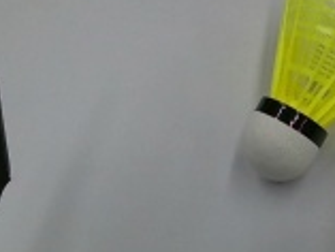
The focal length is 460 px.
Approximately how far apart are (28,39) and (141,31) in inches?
2.51

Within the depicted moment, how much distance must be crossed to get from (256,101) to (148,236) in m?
0.068

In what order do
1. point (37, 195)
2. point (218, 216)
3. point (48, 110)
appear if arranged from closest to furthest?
1. point (218, 216)
2. point (37, 195)
3. point (48, 110)

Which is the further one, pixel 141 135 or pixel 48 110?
pixel 48 110

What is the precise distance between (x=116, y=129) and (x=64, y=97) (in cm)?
3.5

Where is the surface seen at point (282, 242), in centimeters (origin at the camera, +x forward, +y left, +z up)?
(15.5, -3.9, -3.8)

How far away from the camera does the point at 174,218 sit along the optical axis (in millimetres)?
170

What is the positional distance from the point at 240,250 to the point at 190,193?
0.028m

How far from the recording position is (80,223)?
0.180m

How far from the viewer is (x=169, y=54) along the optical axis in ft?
0.705

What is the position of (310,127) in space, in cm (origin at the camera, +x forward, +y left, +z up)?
(15.2, -4.8, 0.0)

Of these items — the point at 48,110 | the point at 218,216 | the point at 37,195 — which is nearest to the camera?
the point at 218,216

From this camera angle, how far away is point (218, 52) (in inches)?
8.17

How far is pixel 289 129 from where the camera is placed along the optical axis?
0.498 ft

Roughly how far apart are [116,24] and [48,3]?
0.051 metres

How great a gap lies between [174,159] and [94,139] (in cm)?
3.7

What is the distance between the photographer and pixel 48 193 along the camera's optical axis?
0.191m

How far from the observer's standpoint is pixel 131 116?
20.1 centimetres

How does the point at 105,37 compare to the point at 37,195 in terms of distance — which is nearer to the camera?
the point at 37,195

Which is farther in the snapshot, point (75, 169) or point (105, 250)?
point (75, 169)

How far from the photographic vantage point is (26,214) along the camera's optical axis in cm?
18.8

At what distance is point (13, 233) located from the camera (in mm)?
185

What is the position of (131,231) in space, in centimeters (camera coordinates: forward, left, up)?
(17.2, 1.3, -3.8)
